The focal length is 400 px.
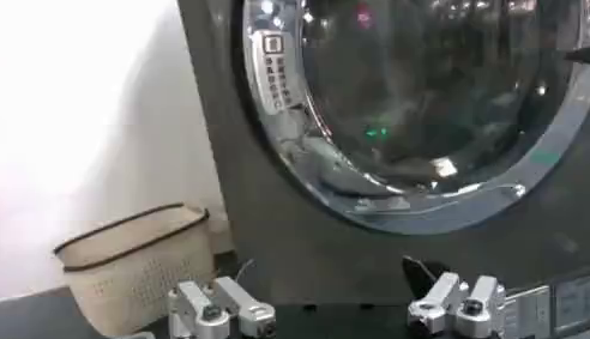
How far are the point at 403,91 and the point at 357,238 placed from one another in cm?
23.8

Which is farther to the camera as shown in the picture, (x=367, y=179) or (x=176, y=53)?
(x=176, y=53)

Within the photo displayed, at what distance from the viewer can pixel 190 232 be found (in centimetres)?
111.1

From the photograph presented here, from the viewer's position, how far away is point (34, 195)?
1400 mm

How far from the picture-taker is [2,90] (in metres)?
1.307

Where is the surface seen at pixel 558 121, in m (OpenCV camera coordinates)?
(0.387, -0.070, 0.562)

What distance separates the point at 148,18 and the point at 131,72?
0.613 ft

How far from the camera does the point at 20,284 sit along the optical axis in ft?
4.847

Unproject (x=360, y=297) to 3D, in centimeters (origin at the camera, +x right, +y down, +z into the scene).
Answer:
(10.8, 21.0, 64.1)

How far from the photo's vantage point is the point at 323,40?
0.555 metres

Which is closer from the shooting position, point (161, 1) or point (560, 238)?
point (560, 238)

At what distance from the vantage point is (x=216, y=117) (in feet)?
1.880

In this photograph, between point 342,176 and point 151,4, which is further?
point 151,4

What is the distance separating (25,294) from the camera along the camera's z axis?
1489 mm

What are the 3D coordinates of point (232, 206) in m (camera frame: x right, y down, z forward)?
(-0.095, 0.057, 0.606)

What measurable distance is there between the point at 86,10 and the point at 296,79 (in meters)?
1.087

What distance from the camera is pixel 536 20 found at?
56.6 centimetres

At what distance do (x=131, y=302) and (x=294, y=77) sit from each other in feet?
2.733

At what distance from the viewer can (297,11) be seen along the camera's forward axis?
1.676ft

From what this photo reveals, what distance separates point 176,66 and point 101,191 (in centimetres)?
51.8

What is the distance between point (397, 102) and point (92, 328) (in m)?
1.118
